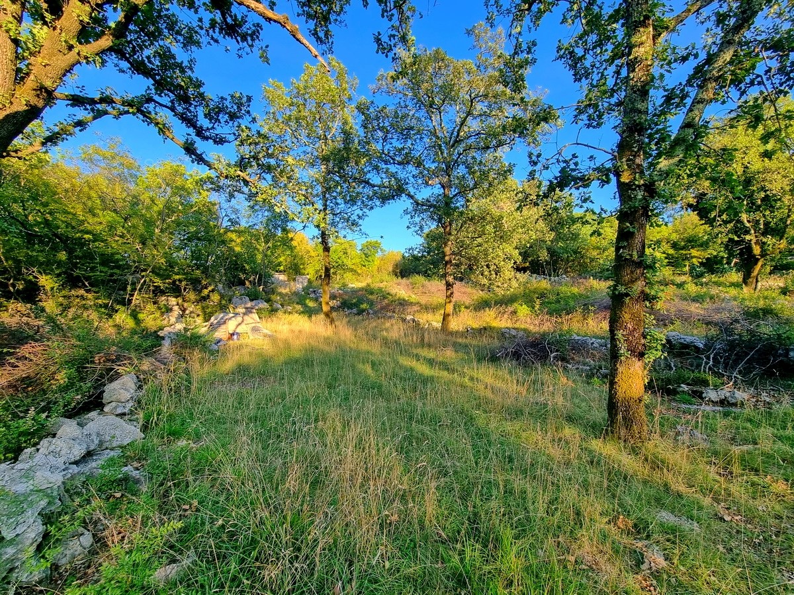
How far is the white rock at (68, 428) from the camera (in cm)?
292.6
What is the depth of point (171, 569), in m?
1.84
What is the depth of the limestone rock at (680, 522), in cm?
230.2
